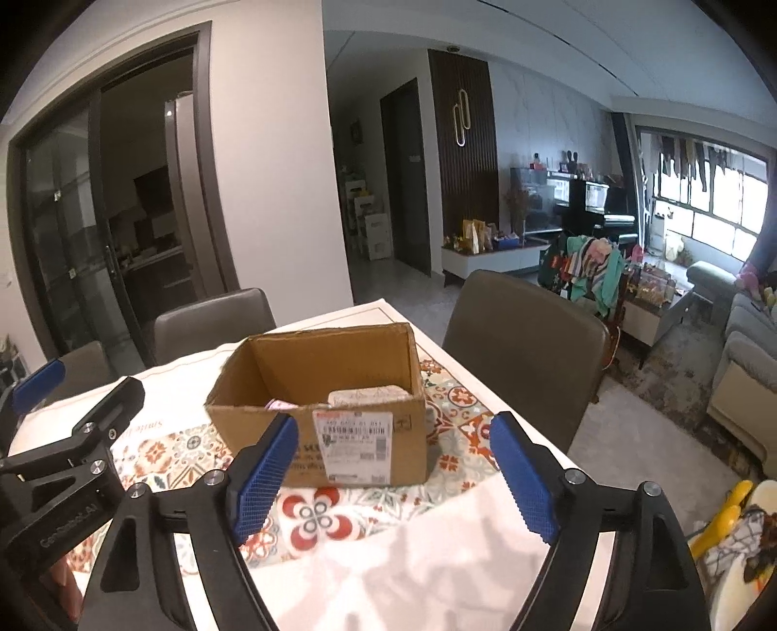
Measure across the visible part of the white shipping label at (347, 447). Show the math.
Physical size ≈ 7.3 cm
Edges: (319, 446), (391, 449)
Apparent size = sqrt((391 - 319)^2 + (449 - 446)^2) = 72 px
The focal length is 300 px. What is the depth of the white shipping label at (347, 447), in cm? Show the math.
Distance = focal length * physical size / apparent size = 300 * 7.3 / 72 = 30.4 cm
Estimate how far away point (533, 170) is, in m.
2.513
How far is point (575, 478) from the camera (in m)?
0.069
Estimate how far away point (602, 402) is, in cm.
127.1
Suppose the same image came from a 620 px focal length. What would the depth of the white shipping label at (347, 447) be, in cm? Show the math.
Distance = focal length * physical size / apparent size = 620 * 7.3 / 72 = 62.9 cm
